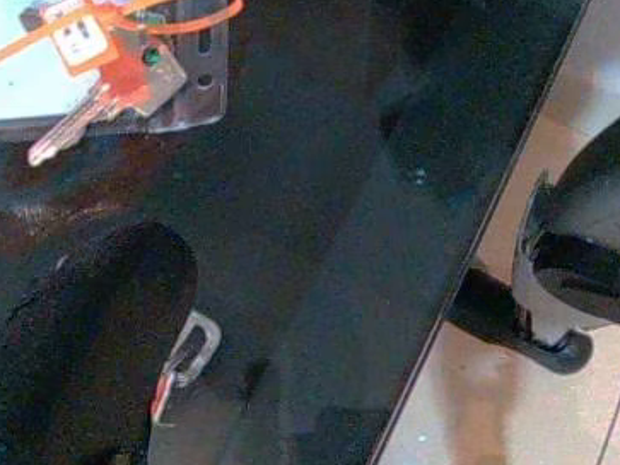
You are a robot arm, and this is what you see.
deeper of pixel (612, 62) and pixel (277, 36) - Pixel (612, 62)
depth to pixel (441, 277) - 206 mm
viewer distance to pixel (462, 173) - 213 mm
